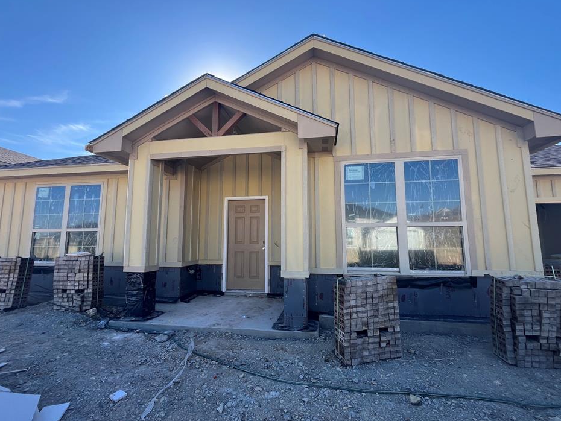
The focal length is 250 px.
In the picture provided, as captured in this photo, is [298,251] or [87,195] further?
[87,195]

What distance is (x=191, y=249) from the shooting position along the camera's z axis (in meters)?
5.75

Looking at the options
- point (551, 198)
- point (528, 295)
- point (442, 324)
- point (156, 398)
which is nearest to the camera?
point (156, 398)

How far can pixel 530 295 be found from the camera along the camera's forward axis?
279 cm

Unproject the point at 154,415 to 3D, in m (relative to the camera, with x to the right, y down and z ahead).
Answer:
(-1.03, 1.69, 2.08)

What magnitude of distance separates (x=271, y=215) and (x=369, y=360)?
3557 millimetres

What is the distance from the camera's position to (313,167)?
14.8 ft

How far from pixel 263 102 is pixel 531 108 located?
3.99 meters

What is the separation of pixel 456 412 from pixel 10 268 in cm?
773

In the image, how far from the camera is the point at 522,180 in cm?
391

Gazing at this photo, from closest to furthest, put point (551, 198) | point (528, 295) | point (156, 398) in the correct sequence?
point (156, 398) → point (528, 295) → point (551, 198)

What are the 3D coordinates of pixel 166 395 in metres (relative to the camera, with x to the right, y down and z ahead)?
(-1.06, 1.72, 2.35)

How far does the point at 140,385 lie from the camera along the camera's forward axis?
8.28 ft

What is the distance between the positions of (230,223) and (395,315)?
402 centimetres

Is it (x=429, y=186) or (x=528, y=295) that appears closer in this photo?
(x=528, y=295)

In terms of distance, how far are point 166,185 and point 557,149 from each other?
1119 centimetres

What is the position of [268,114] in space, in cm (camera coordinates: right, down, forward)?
(-19, -152, 408)

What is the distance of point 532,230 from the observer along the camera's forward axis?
12.5ft

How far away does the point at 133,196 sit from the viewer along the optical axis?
14.4ft

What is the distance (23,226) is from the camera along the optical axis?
6.39 meters

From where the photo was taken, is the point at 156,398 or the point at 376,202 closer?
the point at 156,398

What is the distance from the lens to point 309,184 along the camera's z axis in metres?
4.45

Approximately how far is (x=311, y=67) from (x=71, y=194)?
6366mm
